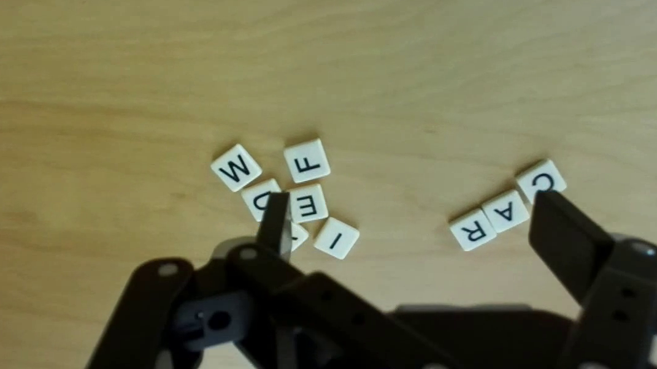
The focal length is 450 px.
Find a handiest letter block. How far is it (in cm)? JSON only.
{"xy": [235, 167], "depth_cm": 22.0}
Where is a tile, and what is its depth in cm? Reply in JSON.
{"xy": [472, 230], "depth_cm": 23.3}
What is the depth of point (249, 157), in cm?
22.0
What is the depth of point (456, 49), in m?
0.202
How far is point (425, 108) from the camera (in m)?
0.213
